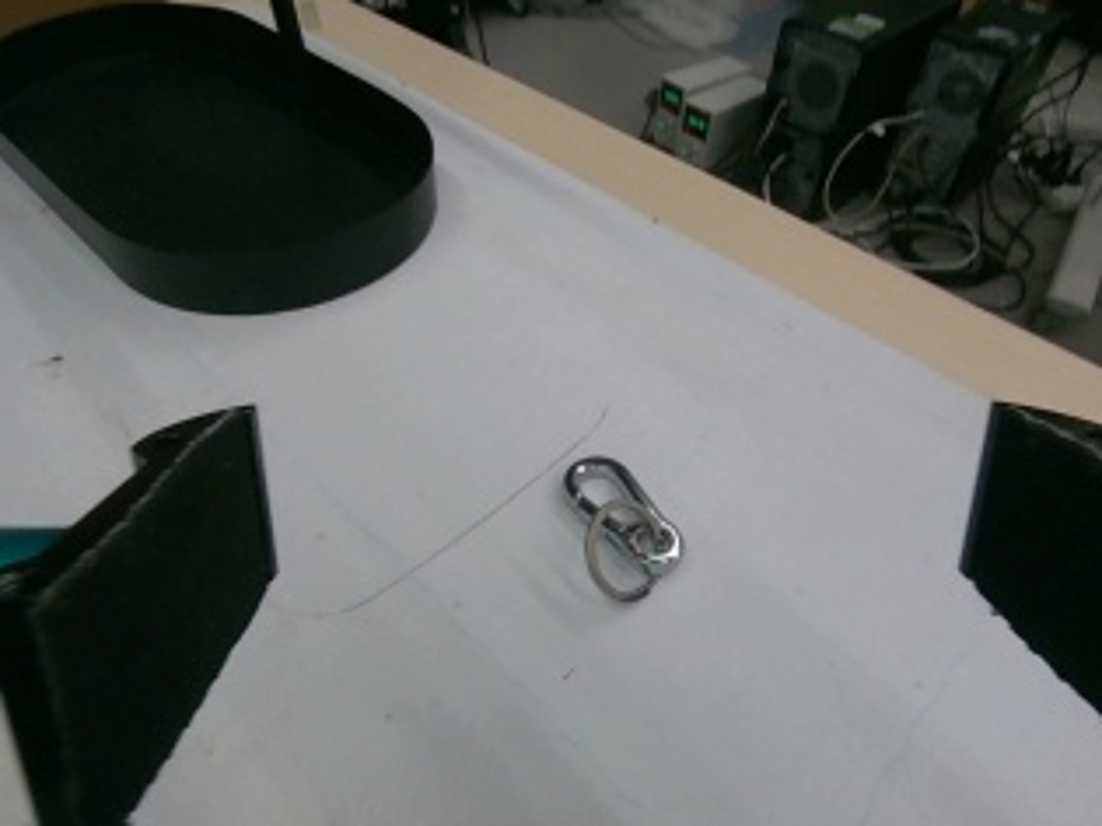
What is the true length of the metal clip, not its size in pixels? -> 4.6cm.
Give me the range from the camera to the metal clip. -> 24.3cm.
